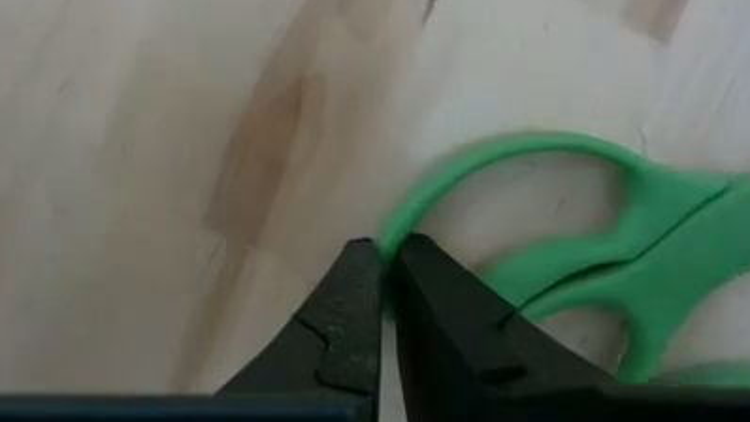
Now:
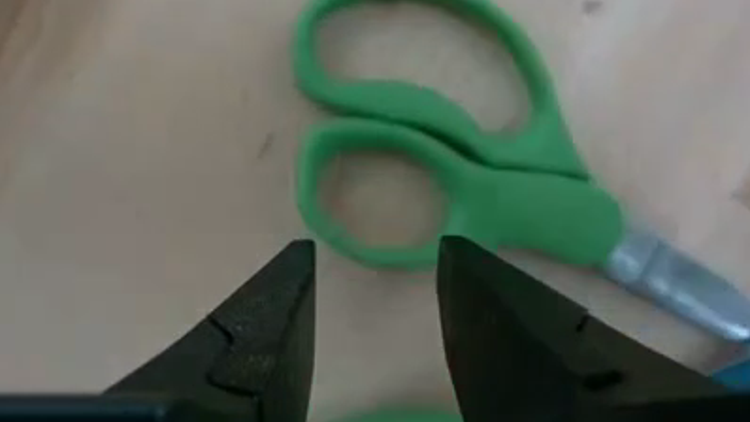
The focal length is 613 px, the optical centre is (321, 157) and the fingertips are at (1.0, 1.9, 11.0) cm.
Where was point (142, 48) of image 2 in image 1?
[426, 128]
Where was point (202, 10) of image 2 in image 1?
[480, 76]
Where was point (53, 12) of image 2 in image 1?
[332, 108]
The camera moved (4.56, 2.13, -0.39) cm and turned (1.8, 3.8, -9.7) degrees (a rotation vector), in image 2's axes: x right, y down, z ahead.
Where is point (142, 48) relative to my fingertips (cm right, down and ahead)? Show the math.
In image 1: (426, 128)
Lens distortion: small
Corrected for the turn = (426, 128) rotated by (-1.8, -3.8, 9.7) degrees = (386, 162)
Shift in x = 386 − 142 = 244 px
Pixels from centre = 386 − 321 = 65 px
Depth = (focal length × move right − pixels from centre × move ahead) / shift = (613 × 4.56 − 65 × (-0.39)) / 244 = (2795.28 − (-25.35)) / 244 = 2820.63 / 244 = 11.6 cm
Right of the camera = (x − centre x) × depth / focal length = (142 − 321) × 11.6 / 613 = -3.4 cm
Down from the camera = (y − centre y) × depth / focal length = (48 − 157) × 11.6 / 613 = -2.1 cm
Offset = (right, down, depth) − fingertips = (-3.4, -2.1, 11.6) − (1.0, 1.9, 11.0) = (-4.4, -4.0, 0.6) cm
Between the fingers? no
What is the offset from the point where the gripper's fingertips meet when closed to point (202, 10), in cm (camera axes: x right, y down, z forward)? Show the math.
In image 1: (480, 76)
Lens distortion: small
Corrected for the turn = (480, 76) rotated by (-1.8, -3.8, 9.7) degrees = (447, 121)
Shift in x = 447 − 202 = 245 px
Pixels from centre = 447 − 321 = 126 px
Depth = (focal length × move right − pixels from centre × move ahead) / shift = (613 × 4.56 − 126 × (-0.39)) / 245 = (2795.28 − (-49.14)) / 245 = 2844.42 / 245 = 11.6 cm
Right of the camera = (x − centre x) × depth / focal length = (202 − 321) × 11.6 / 613 = -2.3 cm
Down from the camera = (y − centre y) × depth / focal length = (10 − 157) × 11.6 / 613 = -2.8 cm
Offset = (right, down, depth) − fingertips = (-2.3, -2.8, 11.6) − (1.0, 1.9, 11.0) = (-3.3, -4.7, 0.6) cm
Between the fingers? no
